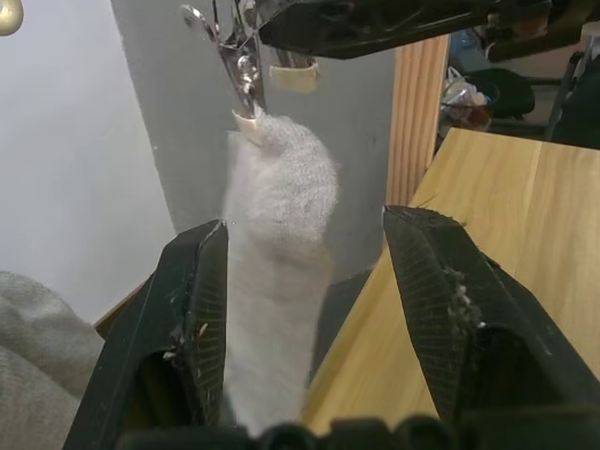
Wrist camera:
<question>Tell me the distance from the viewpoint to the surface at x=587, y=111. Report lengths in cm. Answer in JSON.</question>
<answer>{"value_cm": 89.8}</answer>
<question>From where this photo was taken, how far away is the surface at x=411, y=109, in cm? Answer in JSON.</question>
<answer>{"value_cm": 44.2}</answer>
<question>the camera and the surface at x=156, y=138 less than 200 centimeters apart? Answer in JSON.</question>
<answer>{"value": true}</answer>
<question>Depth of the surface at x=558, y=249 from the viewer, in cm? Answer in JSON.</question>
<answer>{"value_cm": 37.3}</answer>
